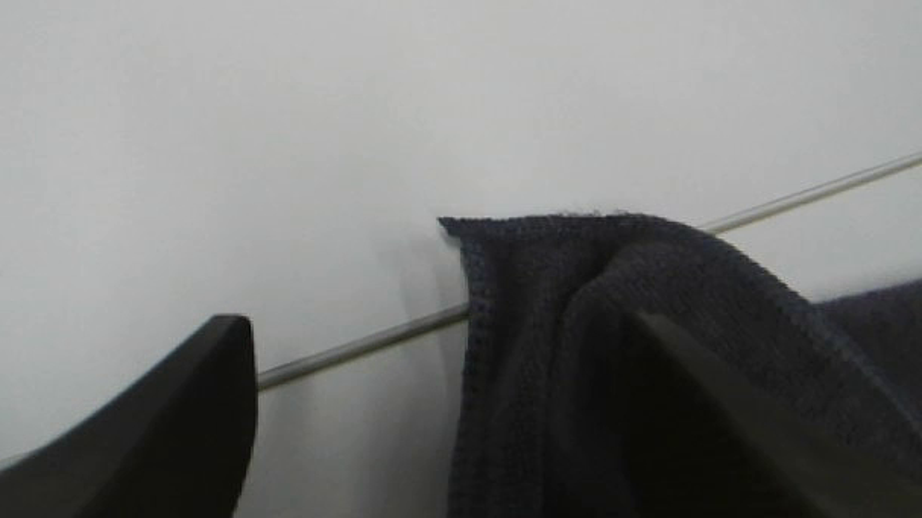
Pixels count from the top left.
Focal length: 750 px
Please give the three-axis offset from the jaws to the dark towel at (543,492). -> Right by 2.3 centimetres, down by 4.3 centimetres, forward by 1.8 centimetres.
